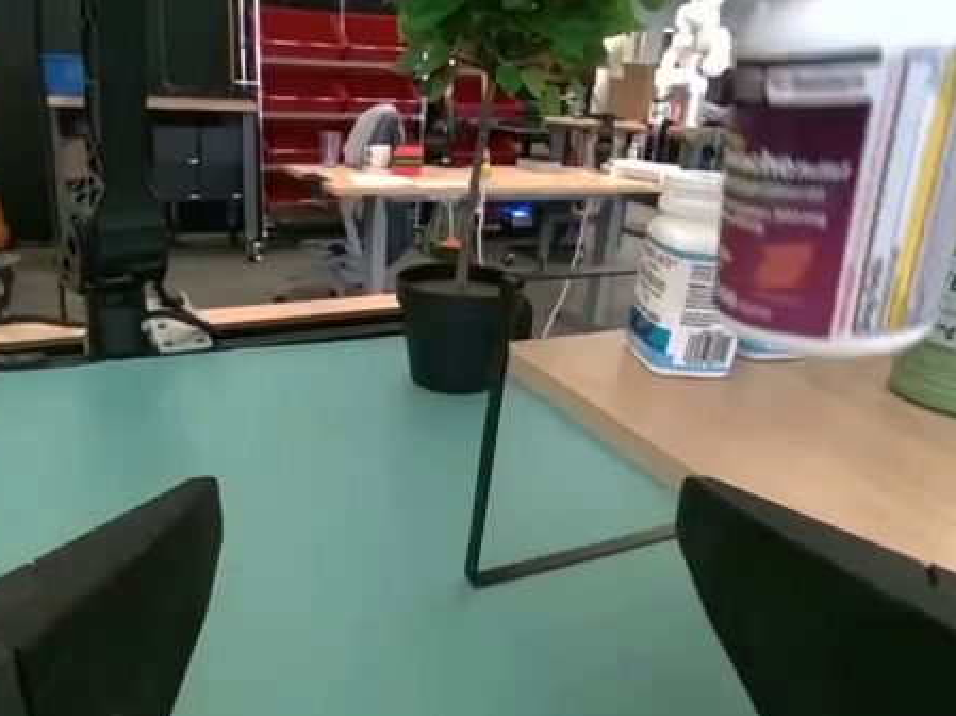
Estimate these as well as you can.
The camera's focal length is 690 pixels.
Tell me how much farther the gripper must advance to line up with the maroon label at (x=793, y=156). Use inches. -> 4.2 inches
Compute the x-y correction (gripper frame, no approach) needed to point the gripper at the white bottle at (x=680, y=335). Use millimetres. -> right by 115 millimetres, then down by 26 millimetres
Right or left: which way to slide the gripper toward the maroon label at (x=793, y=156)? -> right
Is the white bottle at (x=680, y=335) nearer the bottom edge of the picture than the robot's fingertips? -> no
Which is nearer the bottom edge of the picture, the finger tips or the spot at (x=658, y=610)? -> the spot at (x=658, y=610)
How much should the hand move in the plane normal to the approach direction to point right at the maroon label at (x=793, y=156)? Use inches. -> right by 4.1 inches, then up by 1.9 inches
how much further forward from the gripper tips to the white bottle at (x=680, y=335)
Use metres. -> 0.182 metres
